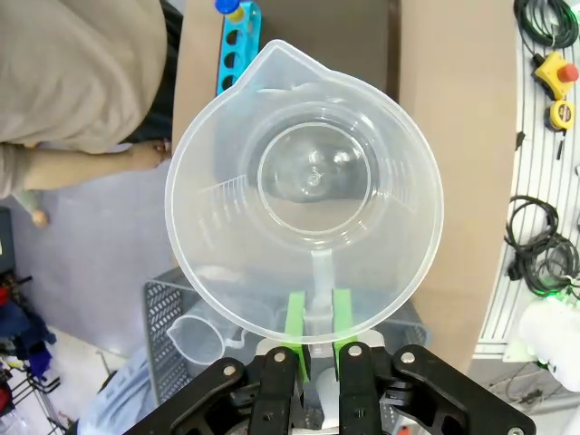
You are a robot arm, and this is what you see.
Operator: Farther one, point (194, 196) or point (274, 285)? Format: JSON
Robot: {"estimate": "point (274, 285)"}
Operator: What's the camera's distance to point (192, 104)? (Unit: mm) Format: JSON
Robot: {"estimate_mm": 535}
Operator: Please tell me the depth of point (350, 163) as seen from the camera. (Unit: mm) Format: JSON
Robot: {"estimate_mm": 183}
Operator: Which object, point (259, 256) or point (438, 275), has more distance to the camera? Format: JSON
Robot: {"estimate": "point (438, 275)"}
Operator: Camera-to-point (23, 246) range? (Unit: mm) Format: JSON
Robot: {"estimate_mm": 1943}
